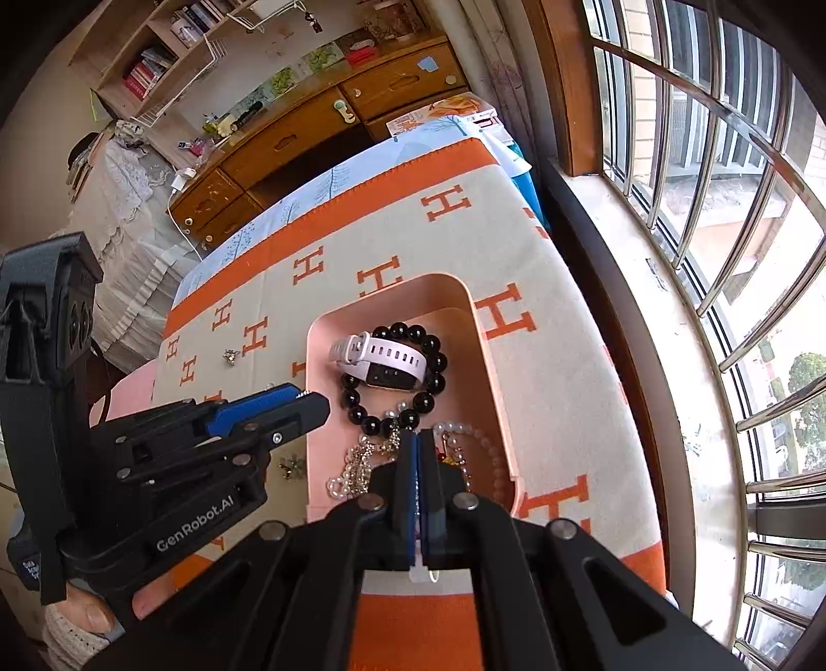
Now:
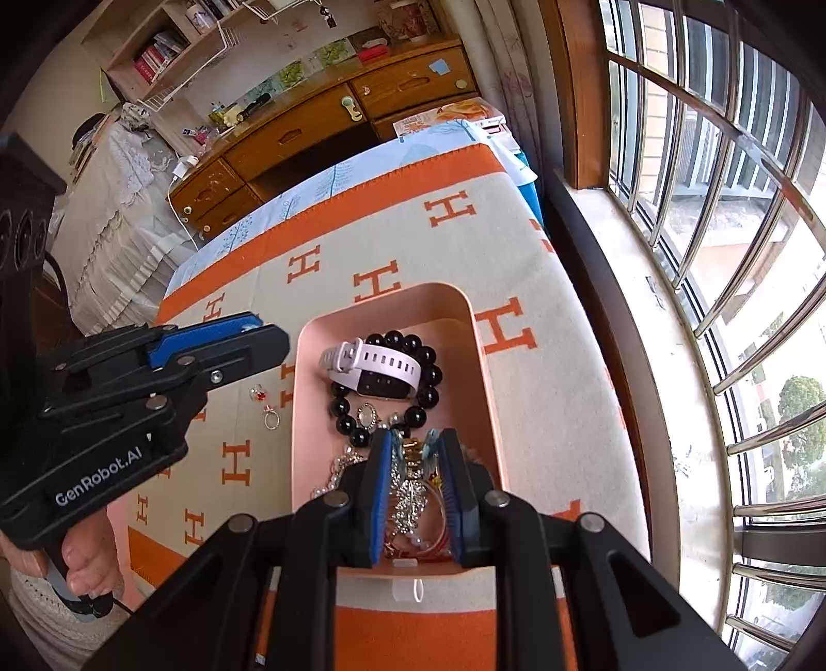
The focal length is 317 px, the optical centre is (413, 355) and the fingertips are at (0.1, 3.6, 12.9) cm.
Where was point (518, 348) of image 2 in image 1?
[518, 332]
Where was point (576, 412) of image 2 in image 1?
[577, 389]
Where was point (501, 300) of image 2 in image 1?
[500, 287]
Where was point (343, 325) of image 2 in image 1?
[350, 319]
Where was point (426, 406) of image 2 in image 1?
[434, 392]
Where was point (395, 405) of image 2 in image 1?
[402, 395]
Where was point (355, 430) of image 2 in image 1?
[366, 419]
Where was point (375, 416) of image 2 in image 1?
[384, 405]
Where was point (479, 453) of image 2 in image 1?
[486, 433]
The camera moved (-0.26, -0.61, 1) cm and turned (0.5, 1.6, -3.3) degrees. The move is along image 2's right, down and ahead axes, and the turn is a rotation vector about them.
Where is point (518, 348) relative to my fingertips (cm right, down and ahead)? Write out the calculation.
In image 1: (518, 332)
Lens distortion: small
With the camera's turn undone = (518, 332) rotated by (-0.5, -1.6, 3.3) degrees = (509, 341)
Disparity in x = 509 − 518 = -9 px, too small to triangulate
Estimated depth ≈ 21.1 cm
Right of the camera ≈ 7.2 cm
Down from the camera ≈ -0.5 cm
From the fingertips = (right, down, depth) − fingertips = (7.2, -0.5, 21.1) − (0.1, 3.6, 12.9) = (7.1, -4.1, 8.2) cm
Is that point where the fingertips would close? no
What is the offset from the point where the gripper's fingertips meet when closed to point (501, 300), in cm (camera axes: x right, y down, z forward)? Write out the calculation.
In image 1: (500, 287)
Lens distortion: small
With the camera's turn undone = (500, 287) rotated by (-0.5, -1.6, 3.3) degrees = (494, 295)
Disparity in x = 494 − 501 = -7 px, too small to triangulate
Estimated depth ≈ 23.1 cm
Right of the camera ≈ 6.6 cm
Down from the camera ≈ -4.2 cm
From the fingertips = (right, down, depth) − fingertips = (6.6, -4.2, 23.1) − (0.1, 3.6, 12.9) = (6.5, -7.8, 10.2) cm
Is that point where the fingertips would close? no
